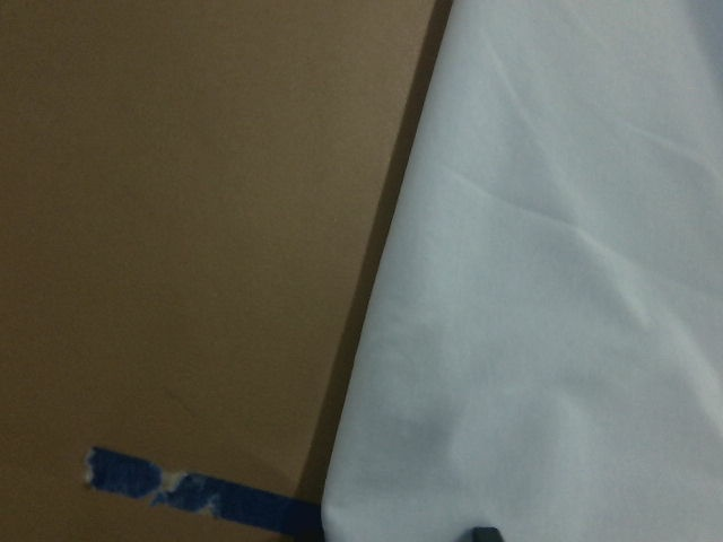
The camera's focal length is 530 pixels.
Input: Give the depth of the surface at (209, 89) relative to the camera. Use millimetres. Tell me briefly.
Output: Depth: 160 mm.
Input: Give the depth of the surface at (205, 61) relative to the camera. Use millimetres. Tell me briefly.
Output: Depth: 160 mm.
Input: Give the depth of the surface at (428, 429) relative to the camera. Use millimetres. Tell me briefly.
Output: Depth: 174 mm.
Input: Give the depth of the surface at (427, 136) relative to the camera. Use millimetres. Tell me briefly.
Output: Depth: 187 mm.
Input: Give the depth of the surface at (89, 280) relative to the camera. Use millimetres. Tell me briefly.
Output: Depth: 143 mm.
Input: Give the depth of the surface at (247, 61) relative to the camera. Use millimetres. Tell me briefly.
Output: Depth: 165 mm.
